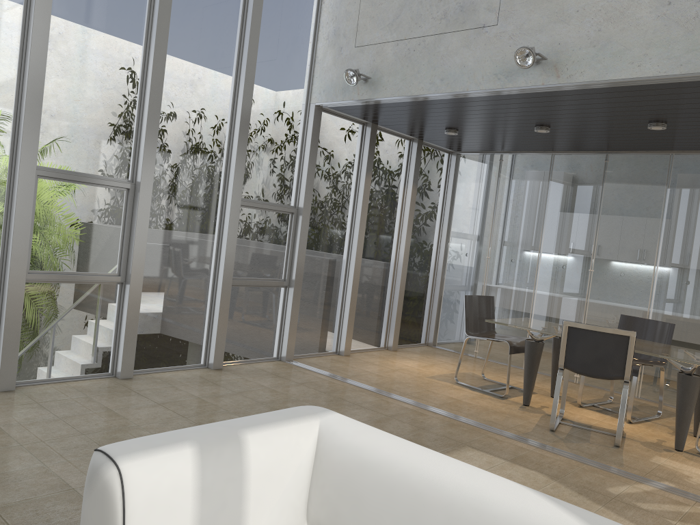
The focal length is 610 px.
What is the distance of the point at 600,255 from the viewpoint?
6931 millimetres

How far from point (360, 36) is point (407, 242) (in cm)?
273

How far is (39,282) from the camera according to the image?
4.52 meters

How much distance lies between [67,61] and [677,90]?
4428 mm

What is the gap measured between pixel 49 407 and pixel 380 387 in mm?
2841

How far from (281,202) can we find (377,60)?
168 cm

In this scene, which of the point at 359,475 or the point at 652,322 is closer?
the point at 359,475

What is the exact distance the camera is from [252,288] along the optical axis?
6046 mm

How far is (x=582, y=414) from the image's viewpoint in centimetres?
564

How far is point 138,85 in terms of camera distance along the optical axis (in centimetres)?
491

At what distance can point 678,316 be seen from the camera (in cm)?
640

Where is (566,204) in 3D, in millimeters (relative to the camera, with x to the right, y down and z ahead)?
(2588, -691, 7251)

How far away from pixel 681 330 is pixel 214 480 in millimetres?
5965

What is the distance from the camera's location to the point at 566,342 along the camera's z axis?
4907 mm

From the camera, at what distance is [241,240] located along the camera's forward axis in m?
5.87

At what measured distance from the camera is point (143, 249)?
499cm

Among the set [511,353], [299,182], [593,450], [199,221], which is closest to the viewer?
[593,450]

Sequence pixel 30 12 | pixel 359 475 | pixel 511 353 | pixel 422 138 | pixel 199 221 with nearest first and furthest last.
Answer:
1. pixel 359 475
2. pixel 30 12
3. pixel 199 221
4. pixel 511 353
5. pixel 422 138

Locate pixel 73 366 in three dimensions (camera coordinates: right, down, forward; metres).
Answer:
(-2.18, 0.82, 4.79)

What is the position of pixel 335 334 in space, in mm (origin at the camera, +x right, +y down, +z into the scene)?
(-171, 838, 7042)

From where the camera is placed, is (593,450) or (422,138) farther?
(422,138)

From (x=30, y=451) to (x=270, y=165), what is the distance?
3484 millimetres

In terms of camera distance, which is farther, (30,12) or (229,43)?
(229,43)
